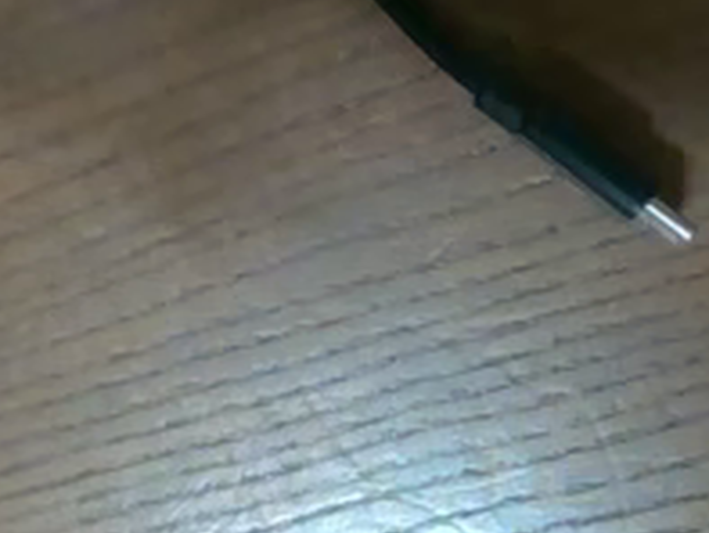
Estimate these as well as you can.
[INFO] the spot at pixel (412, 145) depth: 0.156 m.
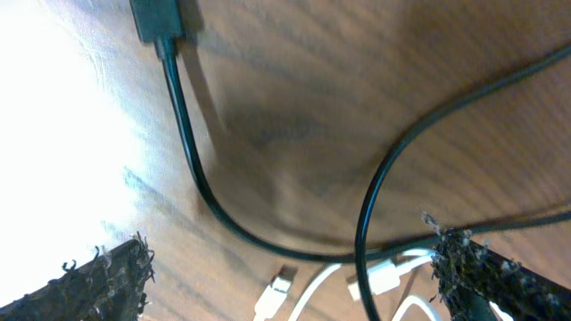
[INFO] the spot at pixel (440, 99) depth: 0.132 m.
